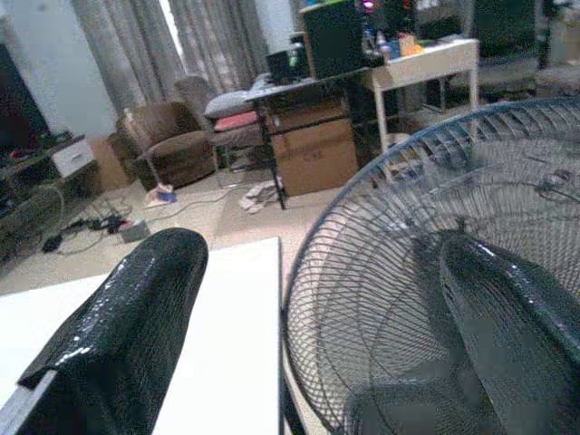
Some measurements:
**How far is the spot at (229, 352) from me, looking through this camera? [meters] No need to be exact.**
0.35 m or so.

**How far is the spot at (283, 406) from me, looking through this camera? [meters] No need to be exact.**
0.30 m or so.

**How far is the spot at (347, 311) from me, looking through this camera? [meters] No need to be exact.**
0.32 m or so.

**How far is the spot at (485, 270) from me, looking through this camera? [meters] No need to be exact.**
0.08 m or so.

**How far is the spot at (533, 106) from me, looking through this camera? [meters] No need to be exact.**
0.25 m or so.

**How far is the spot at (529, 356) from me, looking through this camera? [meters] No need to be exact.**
0.07 m or so.

